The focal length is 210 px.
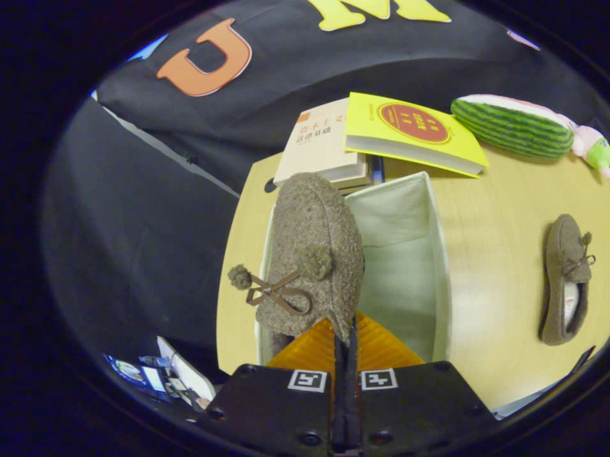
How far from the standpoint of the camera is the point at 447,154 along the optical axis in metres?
0.26

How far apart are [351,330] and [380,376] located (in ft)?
0.18

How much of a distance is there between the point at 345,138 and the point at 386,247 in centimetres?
21.7

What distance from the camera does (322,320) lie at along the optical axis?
4.89 inches

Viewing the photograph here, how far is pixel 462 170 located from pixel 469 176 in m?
0.04

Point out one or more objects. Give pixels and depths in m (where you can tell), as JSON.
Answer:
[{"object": "open white fabric storage box", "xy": [432, 254]}, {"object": "light wooden table", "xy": [502, 209], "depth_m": 0.239}, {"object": "yellow book", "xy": [413, 130], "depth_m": 0.279}, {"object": "brown fuzzy slipper", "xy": [311, 254]}, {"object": "watermelon-slice plush toy", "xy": [515, 127]}]

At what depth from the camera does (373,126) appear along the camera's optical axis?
28.1cm

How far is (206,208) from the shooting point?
0.87m

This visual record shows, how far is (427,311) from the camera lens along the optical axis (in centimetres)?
24.7

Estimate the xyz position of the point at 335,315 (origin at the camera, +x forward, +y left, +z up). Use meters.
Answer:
(0.120, -0.018, -0.063)

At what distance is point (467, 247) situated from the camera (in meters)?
0.26

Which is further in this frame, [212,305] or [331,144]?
[212,305]

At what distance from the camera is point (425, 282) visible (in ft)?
0.89

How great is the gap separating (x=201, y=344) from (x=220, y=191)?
91.1 centimetres

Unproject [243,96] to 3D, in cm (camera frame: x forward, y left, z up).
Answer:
(49.4, 21.4, 46.0)

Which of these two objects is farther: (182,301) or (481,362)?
(182,301)

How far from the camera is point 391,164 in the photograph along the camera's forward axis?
41.0 cm

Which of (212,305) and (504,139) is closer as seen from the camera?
(504,139)
